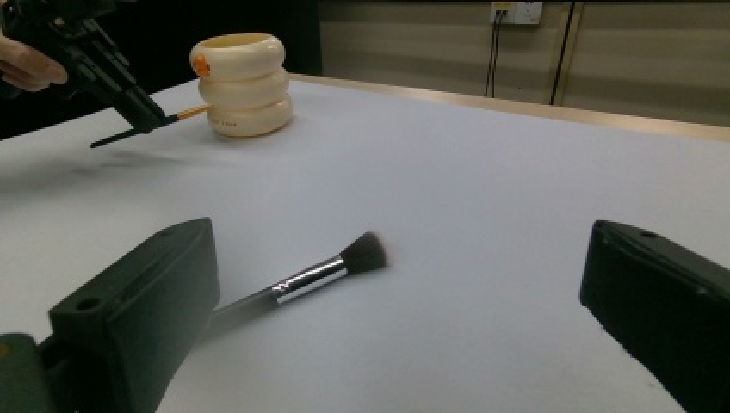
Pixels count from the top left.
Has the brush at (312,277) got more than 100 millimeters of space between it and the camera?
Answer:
Yes.
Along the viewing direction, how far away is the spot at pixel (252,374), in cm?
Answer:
Close to 18.6 centimeters.
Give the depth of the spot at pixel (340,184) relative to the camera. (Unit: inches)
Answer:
It's about 13.0 inches away.
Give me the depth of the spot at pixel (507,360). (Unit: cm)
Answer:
About 18.3 centimeters from the camera.
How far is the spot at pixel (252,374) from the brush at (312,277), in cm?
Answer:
It comes to 6.2 centimeters.
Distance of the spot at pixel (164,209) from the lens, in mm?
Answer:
It's roughly 317 millimeters from the lens.
